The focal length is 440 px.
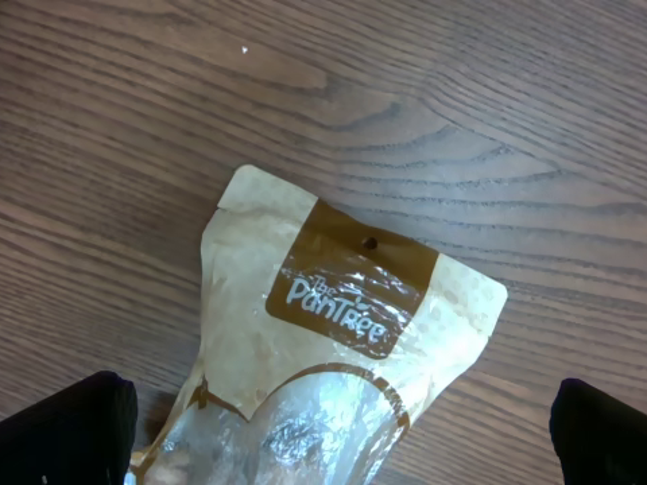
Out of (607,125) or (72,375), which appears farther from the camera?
(72,375)

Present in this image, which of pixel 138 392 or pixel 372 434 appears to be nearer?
pixel 372 434

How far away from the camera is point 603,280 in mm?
235

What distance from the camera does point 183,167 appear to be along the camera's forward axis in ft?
0.762

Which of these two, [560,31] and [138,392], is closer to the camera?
[560,31]

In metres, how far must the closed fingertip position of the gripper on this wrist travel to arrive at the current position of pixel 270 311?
0.117

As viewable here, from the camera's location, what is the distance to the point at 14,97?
0.230 metres

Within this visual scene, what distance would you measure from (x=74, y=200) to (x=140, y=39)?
90 millimetres

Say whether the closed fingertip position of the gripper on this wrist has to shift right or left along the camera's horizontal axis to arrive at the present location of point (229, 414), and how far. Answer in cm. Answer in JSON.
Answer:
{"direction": "left", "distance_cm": 4.7}

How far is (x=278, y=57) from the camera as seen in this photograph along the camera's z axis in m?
0.224

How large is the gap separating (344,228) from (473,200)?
7.2 centimetres

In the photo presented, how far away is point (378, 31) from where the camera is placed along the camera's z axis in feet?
0.728

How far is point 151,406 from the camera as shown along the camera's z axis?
0.818 feet

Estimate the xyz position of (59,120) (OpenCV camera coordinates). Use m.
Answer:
(-0.136, -0.063, 0.231)

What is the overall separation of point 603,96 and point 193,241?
23.0 cm

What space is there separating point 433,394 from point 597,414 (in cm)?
16.2

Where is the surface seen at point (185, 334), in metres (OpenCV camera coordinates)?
(-0.076, 0.051, 0.244)

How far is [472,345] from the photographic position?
0.733ft

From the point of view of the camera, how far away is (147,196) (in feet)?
0.769

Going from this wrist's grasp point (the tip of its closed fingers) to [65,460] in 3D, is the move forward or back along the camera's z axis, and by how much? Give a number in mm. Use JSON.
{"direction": "back", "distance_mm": 17}

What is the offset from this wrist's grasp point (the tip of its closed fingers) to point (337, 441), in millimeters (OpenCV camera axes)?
(5, 67, 127)

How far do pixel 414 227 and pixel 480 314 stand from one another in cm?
5.7

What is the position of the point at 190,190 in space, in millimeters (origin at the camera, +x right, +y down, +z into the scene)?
(-70, -27, 234)

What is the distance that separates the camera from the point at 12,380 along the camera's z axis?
0.818 ft

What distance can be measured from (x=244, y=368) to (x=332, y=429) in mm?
56
